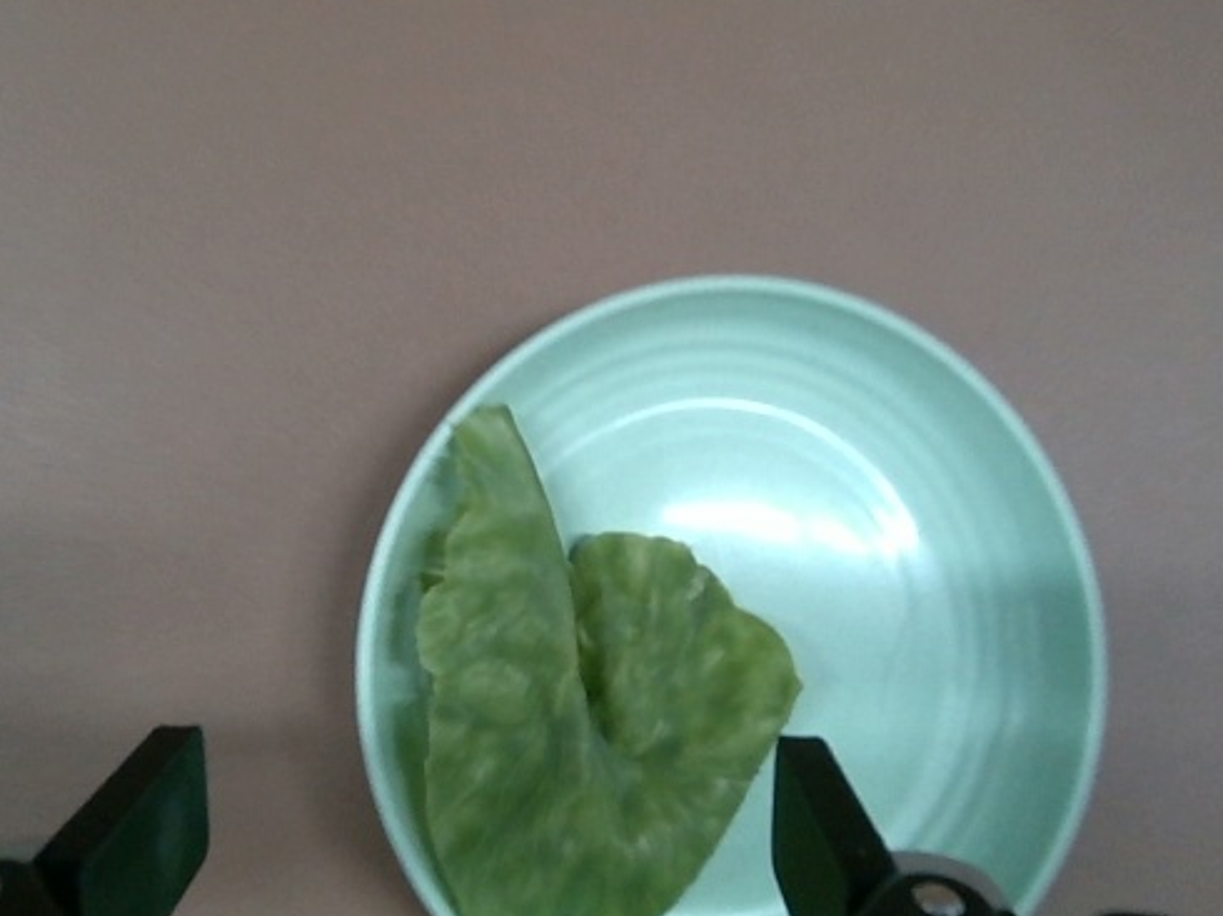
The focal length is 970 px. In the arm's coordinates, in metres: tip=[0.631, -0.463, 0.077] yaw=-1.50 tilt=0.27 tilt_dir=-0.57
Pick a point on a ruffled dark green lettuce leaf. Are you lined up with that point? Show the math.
Ruffled dark green lettuce leaf: pixel (580, 727)
Spot straight below the gripper: (466, 720)
Offset right in the picture: about 0.027 m
Offset up in the picture: about -0.003 m
Picture right, in the arm's axes = (cos(yaw), sin(yaw)) = (cos(-1.50), sin(-1.50)) = (0.071, -0.997)
Picture up, in the arm's axes = (-sin(yaw), cos(yaw)) = (0.997, 0.071)
Move = offset right * picture right + offset up * picture up = 0.027 * (0.071, -0.997) + (-0.003) * (0.997, 0.071) = (-0.001, -0.027) m
New position = tip + move = (0.631, -0.463) + (-0.001, -0.027) = (0.630, -0.490) m
Distance to move = sqrt((-0.001)^2 + (-0.027)^2) = 0.027 m
Lined up (within 0.02 m)? 0.027 >= 0.02, so no
